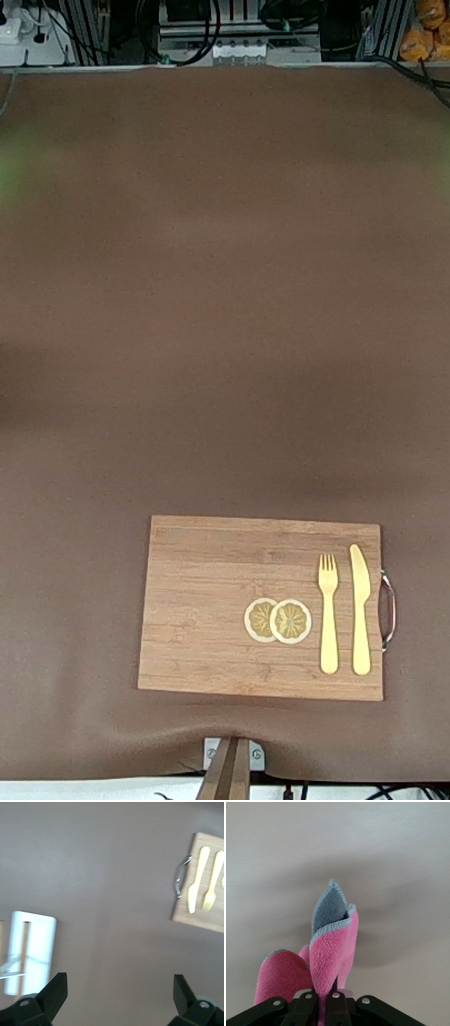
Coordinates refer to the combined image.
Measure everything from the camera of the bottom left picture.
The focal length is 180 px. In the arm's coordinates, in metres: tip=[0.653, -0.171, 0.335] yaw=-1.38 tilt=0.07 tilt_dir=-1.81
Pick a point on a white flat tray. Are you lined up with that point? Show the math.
White flat tray: at (39, 937)
Going straight down, the gripper lands at: (121, 924)
Offset right in the picture ≈ -0.222 m
Offset up in the picture ≈ -0.030 m
Picture right, in the arm's axes = (cos(yaw), sin(yaw)) = (cos(-1.38), sin(-1.38)) = (0.190, -0.982)
Picture up, in the arm's axes = (-sin(yaw), cos(yaw)) = (0.982, 0.190)
Move = offset right · picture right + offset up · picture up = -0.222 · (0.190, -0.982) + (-0.030) · (0.982, 0.190) = (-0.072, 0.212) m
New position = tip + move = (0.653, -0.171) + (-0.072, 0.212) = (0.581, 0.041) m
Distance to move = √((-0.072)² + 0.212²) = 0.224 m
Lined up (within 0.02 m)? 0.224 ≥ 0.02, so no
